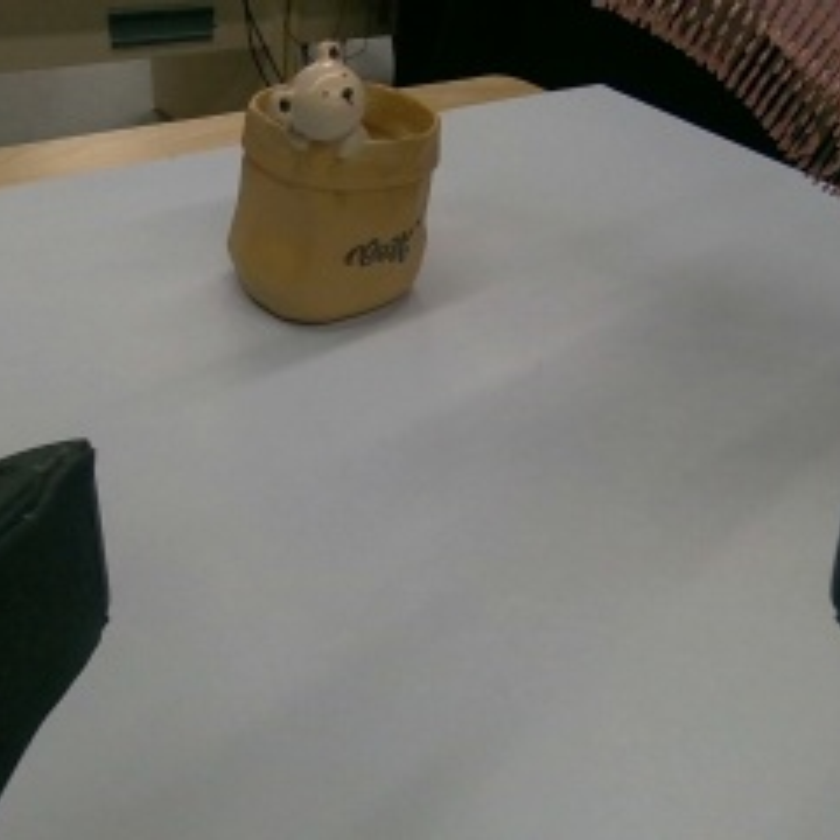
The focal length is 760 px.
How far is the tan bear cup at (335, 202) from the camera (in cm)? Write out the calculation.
Actual span ≈ 7.6 cm
Opposite edges: (239, 189), (426, 215)
Span in the image = √((426 − 239)² + (215 − 189)²) = 189 px
Depth = focal length × actual span ÷ span in the image = 760 × 7.6 ÷ 189 = 30.6 cm
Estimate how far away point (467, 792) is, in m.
0.180
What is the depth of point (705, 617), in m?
0.229
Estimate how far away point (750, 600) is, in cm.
23.7
